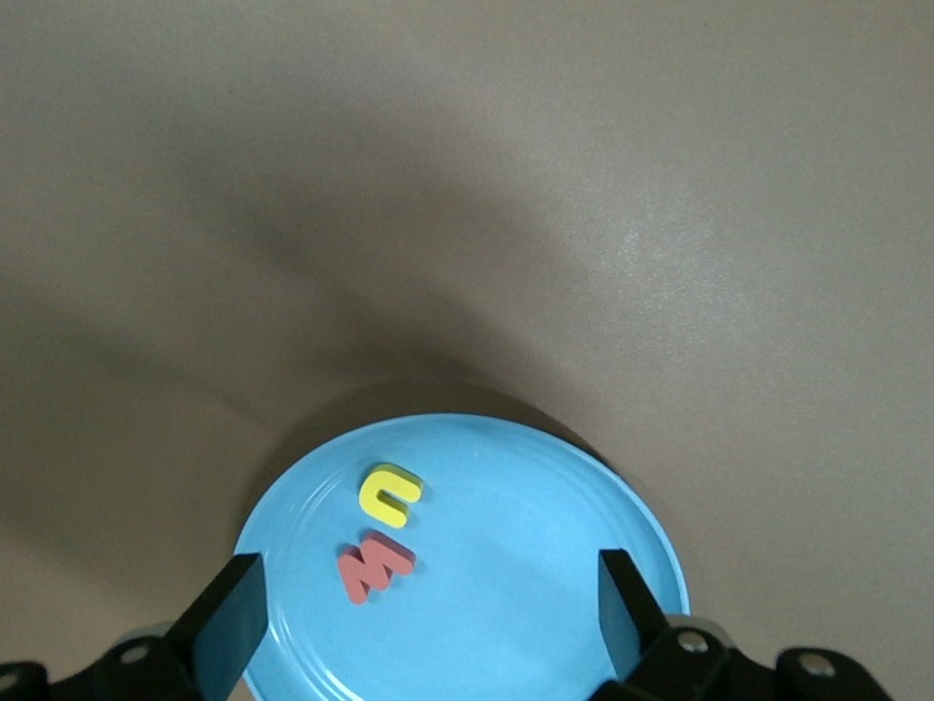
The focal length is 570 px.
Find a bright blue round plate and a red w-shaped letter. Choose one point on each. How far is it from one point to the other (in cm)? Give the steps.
Bright blue round plate: pixel (491, 619), depth ≈ 25.7 cm
Red w-shaped letter: pixel (368, 565), depth ≈ 25.0 cm
Gap in the image plane ≈ 6.1 cm
Depth gap = 25.7 - 25.0 = 0.7 cm
Straight-line distance = √(gap in the image plane² + depth gap²) = √(6.1² + 0.7²) = 6.1 cm
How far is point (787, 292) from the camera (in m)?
0.219
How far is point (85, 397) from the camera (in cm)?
25.1
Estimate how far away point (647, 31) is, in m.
0.202
